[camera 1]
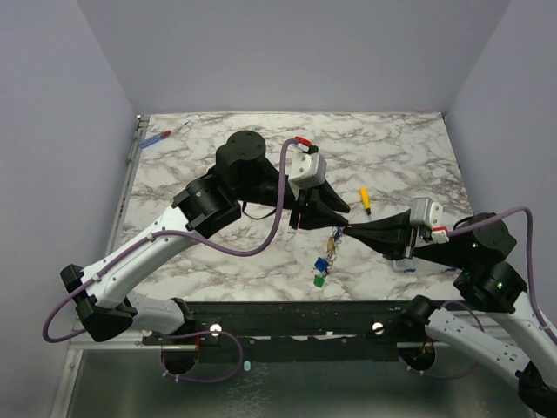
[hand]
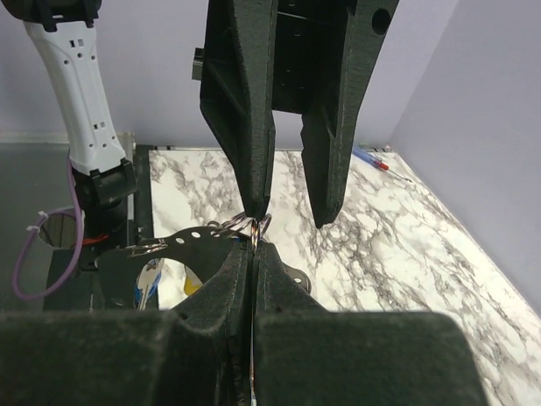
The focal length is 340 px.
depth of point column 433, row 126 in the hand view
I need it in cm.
90.8 centimeters

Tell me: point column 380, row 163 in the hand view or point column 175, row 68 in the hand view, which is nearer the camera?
point column 175, row 68 in the hand view

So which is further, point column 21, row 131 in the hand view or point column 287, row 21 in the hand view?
point column 21, row 131 in the hand view

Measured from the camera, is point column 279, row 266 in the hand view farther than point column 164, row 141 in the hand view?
nope

